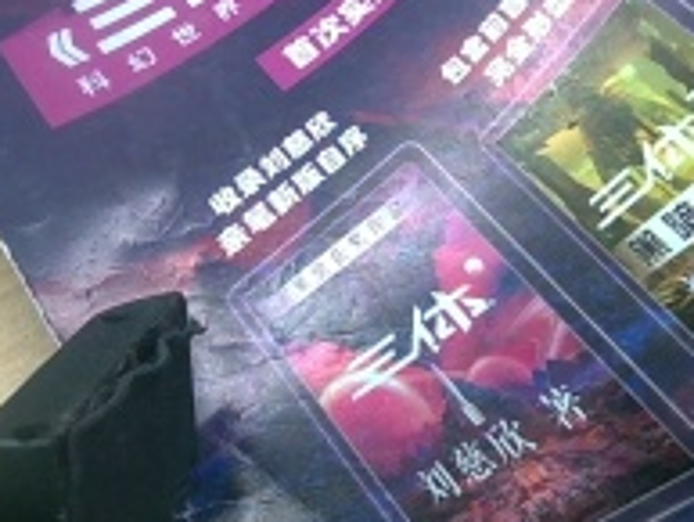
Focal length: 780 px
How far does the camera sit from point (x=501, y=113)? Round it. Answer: around 12 centimeters
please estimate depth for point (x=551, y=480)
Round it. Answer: around 9 centimeters
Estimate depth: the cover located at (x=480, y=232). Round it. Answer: around 11 centimeters
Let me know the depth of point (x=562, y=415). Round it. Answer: around 9 centimeters
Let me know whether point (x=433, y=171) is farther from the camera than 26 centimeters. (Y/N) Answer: N
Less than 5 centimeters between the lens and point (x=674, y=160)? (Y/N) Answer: N
